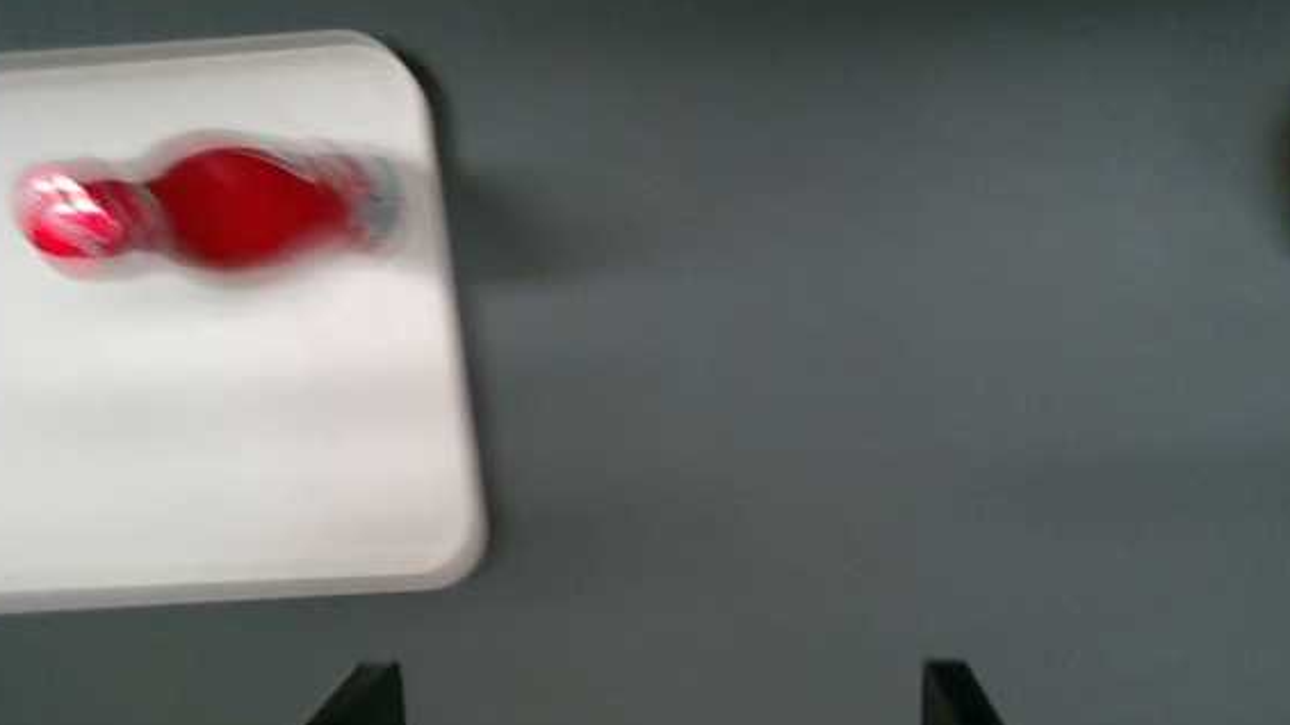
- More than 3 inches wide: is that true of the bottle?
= No.
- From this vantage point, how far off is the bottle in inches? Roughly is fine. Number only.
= 12
